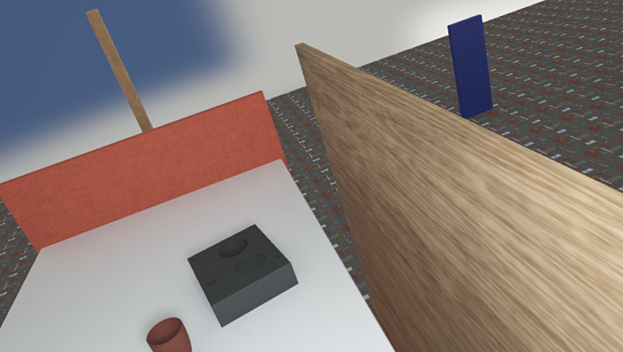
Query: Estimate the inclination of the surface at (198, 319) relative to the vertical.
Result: 90°
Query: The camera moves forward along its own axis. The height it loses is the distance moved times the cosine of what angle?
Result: 65°
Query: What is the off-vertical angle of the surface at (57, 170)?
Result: 1°
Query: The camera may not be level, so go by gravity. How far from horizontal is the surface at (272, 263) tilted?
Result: 0°
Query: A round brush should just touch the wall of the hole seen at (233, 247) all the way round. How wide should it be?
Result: 5.0 centimetres
